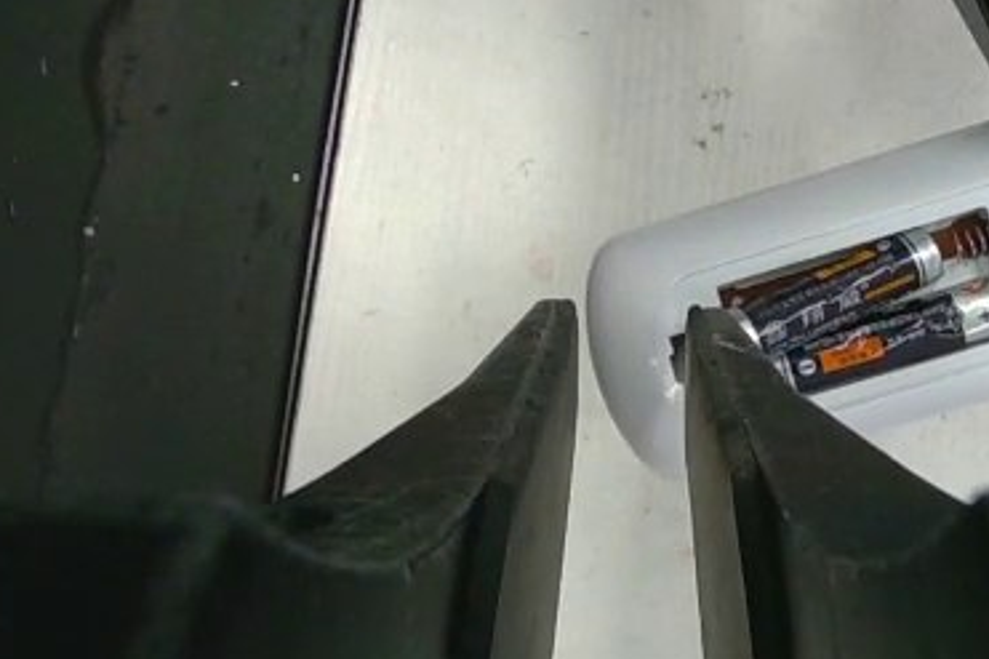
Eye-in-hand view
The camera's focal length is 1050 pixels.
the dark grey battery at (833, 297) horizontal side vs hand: Right.
